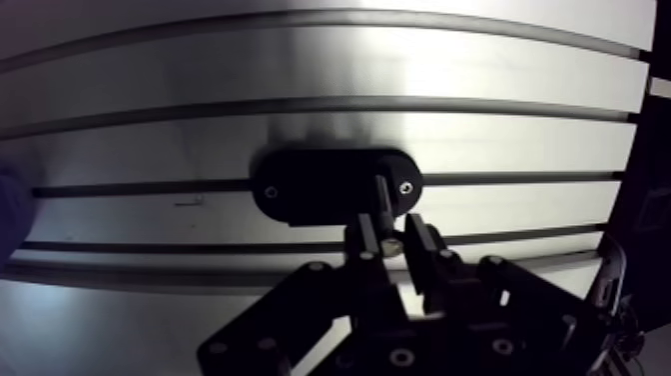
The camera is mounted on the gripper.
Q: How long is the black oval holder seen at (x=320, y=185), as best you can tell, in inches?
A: It's 4.1 in long.
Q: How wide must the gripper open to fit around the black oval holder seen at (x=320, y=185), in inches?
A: roughly 1.8 in
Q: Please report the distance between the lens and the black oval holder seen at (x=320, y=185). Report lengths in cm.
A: 22.4 cm from the camera.
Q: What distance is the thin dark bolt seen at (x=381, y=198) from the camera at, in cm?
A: Estimated at 18.9 cm.
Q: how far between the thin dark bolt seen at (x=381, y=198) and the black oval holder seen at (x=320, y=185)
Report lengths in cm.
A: About 4.7 cm, straight-line.
